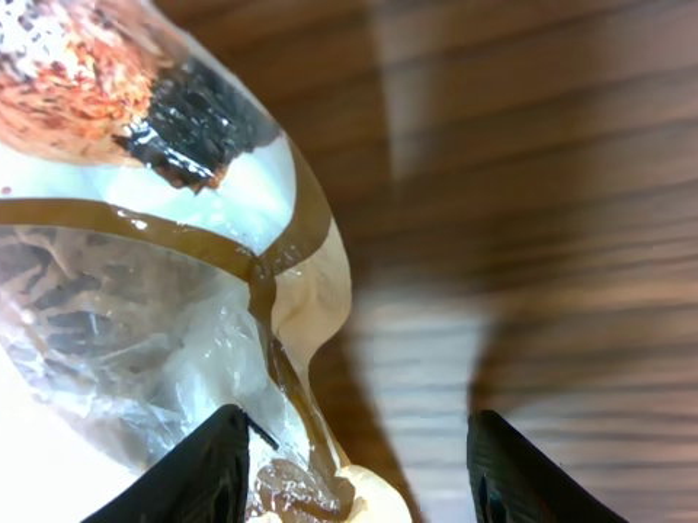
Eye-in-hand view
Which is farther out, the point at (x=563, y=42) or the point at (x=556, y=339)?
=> the point at (x=556, y=339)
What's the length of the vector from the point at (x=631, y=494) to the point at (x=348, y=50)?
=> 111 mm
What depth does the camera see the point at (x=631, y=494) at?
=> 103 mm
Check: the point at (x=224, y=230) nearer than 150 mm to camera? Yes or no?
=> yes
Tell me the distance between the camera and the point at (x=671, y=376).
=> 89 mm
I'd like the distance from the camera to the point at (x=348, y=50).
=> 74 mm
